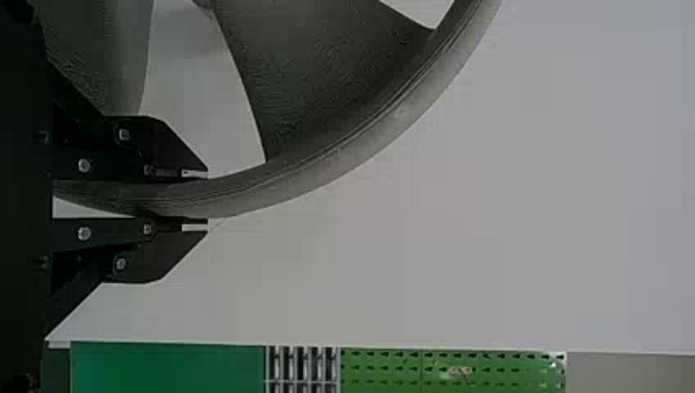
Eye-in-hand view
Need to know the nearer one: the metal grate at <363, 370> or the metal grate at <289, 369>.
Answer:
the metal grate at <289, 369>
